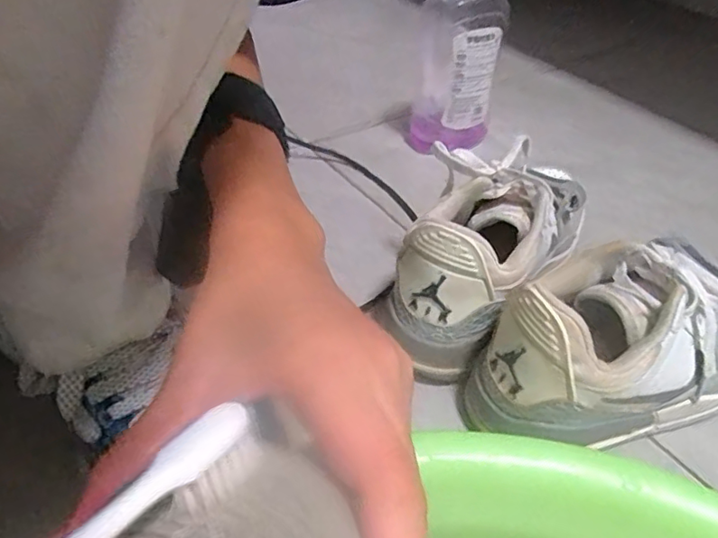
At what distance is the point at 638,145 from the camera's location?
617 millimetres

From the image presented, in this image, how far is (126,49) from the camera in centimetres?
13.1

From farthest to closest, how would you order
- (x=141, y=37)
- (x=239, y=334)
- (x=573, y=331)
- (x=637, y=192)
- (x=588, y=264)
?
1. (x=637, y=192)
2. (x=588, y=264)
3. (x=573, y=331)
4. (x=239, y=334)
5. (x=141, y=37)

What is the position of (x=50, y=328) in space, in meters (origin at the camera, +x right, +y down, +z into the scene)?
(-0.126, 0.024, 0.240)

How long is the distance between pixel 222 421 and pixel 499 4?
0.502 m

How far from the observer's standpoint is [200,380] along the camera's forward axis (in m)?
0.161

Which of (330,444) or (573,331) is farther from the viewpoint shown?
(573,331)

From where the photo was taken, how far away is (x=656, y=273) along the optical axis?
0.330 meters

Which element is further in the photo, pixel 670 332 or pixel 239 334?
pixel 670 332

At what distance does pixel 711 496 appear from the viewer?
6.97 inches

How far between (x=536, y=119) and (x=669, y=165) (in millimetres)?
151

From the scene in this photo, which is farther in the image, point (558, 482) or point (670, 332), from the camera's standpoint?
point (670, 332)

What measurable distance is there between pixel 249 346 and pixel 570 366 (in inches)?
6.87

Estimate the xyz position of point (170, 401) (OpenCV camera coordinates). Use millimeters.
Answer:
(-53, 37, 162)

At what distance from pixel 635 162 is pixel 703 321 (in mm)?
342

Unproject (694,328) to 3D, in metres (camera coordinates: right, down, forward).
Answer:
(0.190, 0.034, 0.308)

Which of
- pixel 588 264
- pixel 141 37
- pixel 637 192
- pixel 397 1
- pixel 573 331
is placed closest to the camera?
pixel 141 37

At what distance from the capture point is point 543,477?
186mm

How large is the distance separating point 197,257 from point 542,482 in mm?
184

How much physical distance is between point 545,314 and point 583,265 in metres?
0.078

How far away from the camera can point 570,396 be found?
0.277 m

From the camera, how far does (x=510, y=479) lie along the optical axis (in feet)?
0.621

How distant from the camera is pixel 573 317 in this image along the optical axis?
10.59 inches
